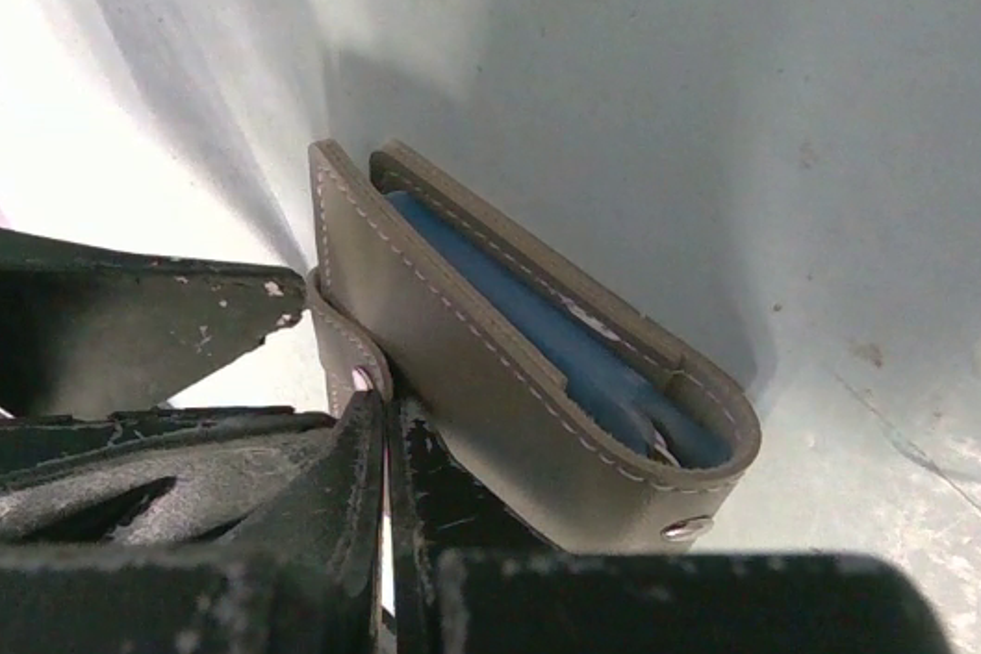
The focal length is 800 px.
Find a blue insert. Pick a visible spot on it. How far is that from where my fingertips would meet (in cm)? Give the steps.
Where the fingertips would meet: at (389, 406), depth ≈ 14.9 cm
Blue insert: at (612, 389), depth ≈ 10.5 cm
Forward = object depth − fingertip depth = 10.5 − 14.9 = -4.4 cm
Right of the fingertips ≈ 3.0 cm
Down from the fingertips ≈ -0.7 cm
Distance = √(forward² + right² + down²) = √((-4.4)² + 3.0² + (-0.7)²) = 5.4 cm
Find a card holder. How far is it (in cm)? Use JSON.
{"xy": [612, 497], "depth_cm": 10.0}
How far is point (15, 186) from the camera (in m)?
0.47
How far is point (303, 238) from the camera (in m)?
0.18
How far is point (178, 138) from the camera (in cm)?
20.4
